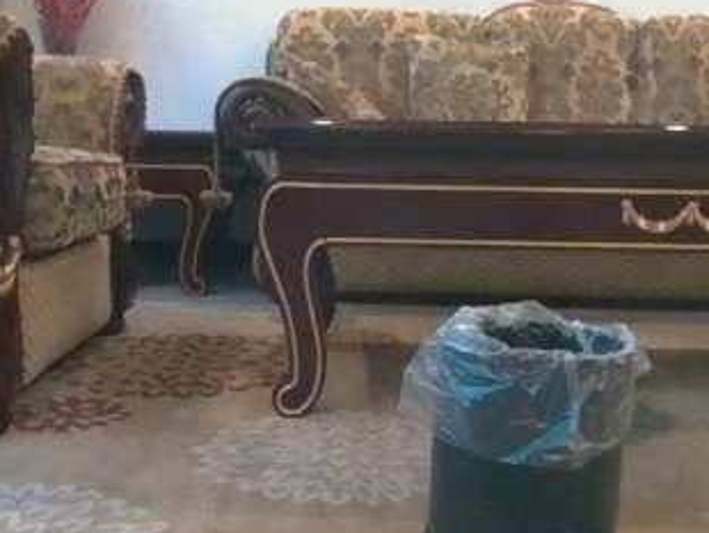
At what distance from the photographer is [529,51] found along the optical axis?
10.664 ft

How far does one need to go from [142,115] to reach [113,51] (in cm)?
124.9

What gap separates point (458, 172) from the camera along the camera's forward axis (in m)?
1.534

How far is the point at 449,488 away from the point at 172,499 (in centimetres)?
40.5

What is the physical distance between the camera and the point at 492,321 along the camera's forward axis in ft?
3.629

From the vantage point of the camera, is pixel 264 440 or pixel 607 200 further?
pixel 607 200

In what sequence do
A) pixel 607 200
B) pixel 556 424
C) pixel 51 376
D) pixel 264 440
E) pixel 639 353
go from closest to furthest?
1. pixel 556 424
2. pixel 639 353
3. pixel 264 440
4. pixel 607 200
5. pixel 51 376

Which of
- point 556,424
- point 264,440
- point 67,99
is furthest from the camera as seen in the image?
point 67,99

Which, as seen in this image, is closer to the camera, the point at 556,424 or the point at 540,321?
the point at 556,424

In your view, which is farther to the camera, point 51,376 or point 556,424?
point 51,376

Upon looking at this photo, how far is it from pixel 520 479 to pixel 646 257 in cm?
192.2

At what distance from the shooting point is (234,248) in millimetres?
3001

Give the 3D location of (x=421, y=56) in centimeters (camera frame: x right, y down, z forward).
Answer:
(22.6, -70.6, 314.3)

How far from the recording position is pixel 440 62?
10.262 ft

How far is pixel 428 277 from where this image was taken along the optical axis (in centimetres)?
272.8

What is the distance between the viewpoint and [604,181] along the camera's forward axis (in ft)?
5.052

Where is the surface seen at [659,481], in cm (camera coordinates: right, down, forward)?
(44.2, 31.3, 130.3)

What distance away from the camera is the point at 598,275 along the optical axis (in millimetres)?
2731

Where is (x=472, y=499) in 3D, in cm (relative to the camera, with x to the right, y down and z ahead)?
(12.8, 25.5, 97.2)

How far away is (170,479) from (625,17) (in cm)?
290.5

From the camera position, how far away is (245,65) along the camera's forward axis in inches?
140.08

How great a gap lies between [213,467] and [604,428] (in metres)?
0.610

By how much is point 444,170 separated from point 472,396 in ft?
2.142
